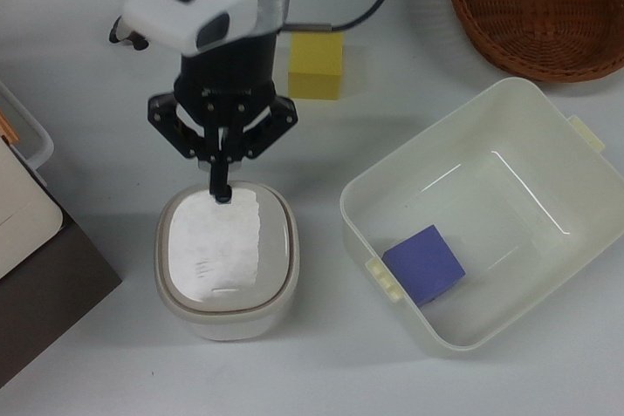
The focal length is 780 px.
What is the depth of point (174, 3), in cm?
53.7
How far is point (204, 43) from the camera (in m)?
0.541
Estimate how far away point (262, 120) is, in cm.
68.2
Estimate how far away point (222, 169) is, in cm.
68.1
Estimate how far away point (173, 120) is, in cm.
64.3
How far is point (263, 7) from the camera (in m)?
0.564
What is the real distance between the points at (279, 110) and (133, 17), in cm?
16.6
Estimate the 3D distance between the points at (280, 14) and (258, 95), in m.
0.086
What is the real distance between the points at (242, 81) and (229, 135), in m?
0.069
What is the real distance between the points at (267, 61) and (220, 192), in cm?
14.7
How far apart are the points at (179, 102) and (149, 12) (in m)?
0.119
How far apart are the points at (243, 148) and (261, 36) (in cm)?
12.0
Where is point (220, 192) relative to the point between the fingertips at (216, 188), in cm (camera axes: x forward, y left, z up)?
-1.2, -0.5, -0.2
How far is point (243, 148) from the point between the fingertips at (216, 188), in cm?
5.6
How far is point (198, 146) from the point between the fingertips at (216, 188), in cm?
5.6
